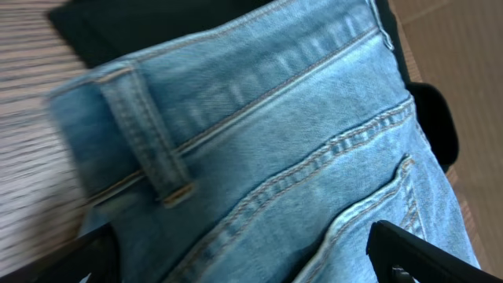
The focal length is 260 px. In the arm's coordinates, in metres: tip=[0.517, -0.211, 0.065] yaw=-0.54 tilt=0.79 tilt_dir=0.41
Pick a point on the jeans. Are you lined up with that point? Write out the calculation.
Jeans: at (248, 145)
Where the gripper would land, going straight down: (237, 230)
Offset right in the picture ≈ 0.003 m
Offset up in the picture ≈ 0.034 m
Picture right, in the arm's axes = (cos(yaw), sin(yaw)) = (cos(-0.54), sin(-0.54)) = (0.858, -0.514)
Picture up, in the arm's axes = (-sin(yaw), cos(yaw)) = (0.514, 0.858)
Move = offset right × picture right + offset up × picture up = 0.003 × (0.858, -0.514) + 0.034 × (0.514, 0.858) = (0.020, 0.028) m
Target = tip + move = (0.517, -0.211) + (0.020, 0.028) = (0.537, -0.183) m
Distance to move = √(0.020² + 0.028²) = 0.034 m
Lined up (within 0.02 m)? 0.034 ≥ 0.02, so no
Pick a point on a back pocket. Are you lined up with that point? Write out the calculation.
Back pocket: at (339, 263)
Where the gripper would land, going straight down: (237, 230)
Offset right in the picture ≈ 0.058 m
Offset up in the picture ≈ -0.021 m
Picture right, in the arm's axes = (cos(yaw), sin(yaw)) = (cos(-0.54), sin(-0.54)) = (0.858, -0.514)
Picture up, in the arm's axes = (-sin(yaw), cos(yaw)) = (0.514, 0.858)
Move = offset right × picture right + offset up × picture up = 0.058 × (0.858, -0.514) + (-0.021) × (0.514, 0.858) = (0.039, -0.048) m
Target = tip + move = (0.517, -0.211) + (0.039, -0.048) = (0.556, -0.259) m
Distance to move = √(0.039² + (-0.048)²) = 0.062 m
Lined up (within 0.02 m)? 0.062 ≥ 0.02, so no
